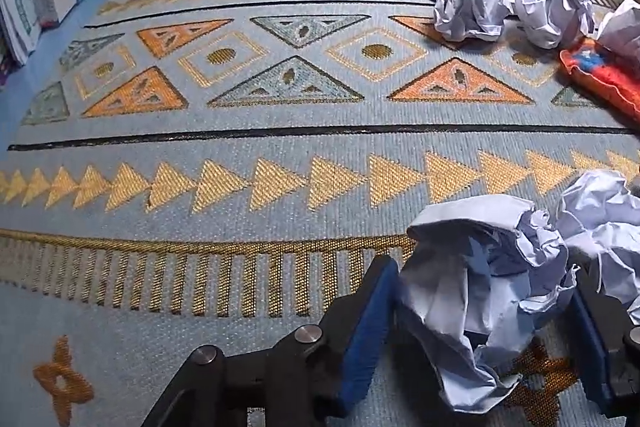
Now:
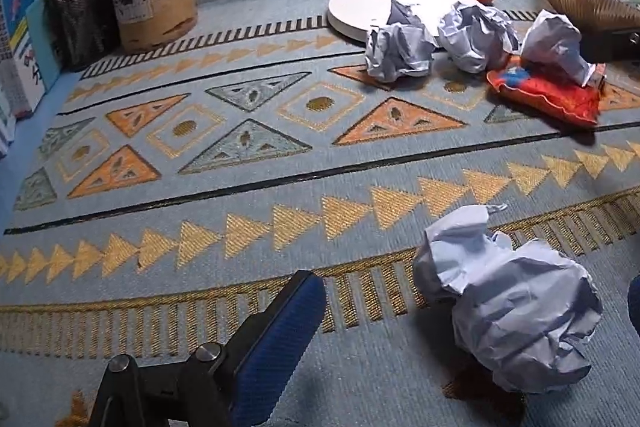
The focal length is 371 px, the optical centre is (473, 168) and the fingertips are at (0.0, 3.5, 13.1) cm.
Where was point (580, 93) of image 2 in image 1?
out of view
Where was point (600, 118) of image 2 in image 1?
out of view
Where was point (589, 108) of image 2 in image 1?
out of view
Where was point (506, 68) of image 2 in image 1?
[579, 50]
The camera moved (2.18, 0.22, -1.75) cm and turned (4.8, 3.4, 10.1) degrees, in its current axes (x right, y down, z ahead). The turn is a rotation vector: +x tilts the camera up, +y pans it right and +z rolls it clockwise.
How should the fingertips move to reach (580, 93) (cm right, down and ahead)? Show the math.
Match in image 1: out of view, so can't triangulate
Depth by eye ≈ 26.5 cm
Right of the camera ≈ 8.0 cm
Down from the camera ≈ -5.6 cm
From the fingertips = (right, down, depth) − fingertips = (8.0, -5.6, 26.5) − (0.0, 3.5, 13.1) = (8.0, -9.1, 13.4) cm
Is that point where the fingertips would close? no
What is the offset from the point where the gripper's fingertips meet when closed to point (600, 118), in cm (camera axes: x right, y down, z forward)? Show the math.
Match in image 1: out of view, so can't triangulate
Depth by eye ≈ 28.4 cm
Right of the camera ≈ 10.2 cm
Down from the camera ≈ -4.0 cm
From the fingertips = (right, down, depth) − fingertips = (10.2, -4.0, 28.4) − (0.0, 3.5, 13.1) = (10.2, -7.5, 15.3) cm
Is that point where the fingertips would close? no
